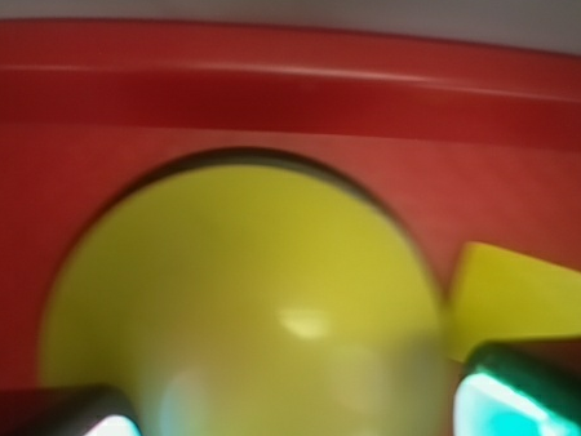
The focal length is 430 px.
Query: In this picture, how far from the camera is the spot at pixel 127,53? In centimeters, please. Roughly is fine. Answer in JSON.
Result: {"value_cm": 9}
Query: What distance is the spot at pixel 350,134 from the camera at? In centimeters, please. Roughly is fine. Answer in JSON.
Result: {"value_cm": 11}
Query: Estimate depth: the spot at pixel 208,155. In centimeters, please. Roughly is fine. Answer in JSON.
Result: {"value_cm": 11}
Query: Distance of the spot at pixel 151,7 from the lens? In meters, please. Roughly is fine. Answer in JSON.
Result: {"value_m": 0.09}
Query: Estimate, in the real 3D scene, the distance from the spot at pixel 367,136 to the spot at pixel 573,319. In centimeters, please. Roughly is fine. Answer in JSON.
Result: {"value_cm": 7}
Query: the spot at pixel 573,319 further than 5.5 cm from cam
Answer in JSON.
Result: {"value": true}
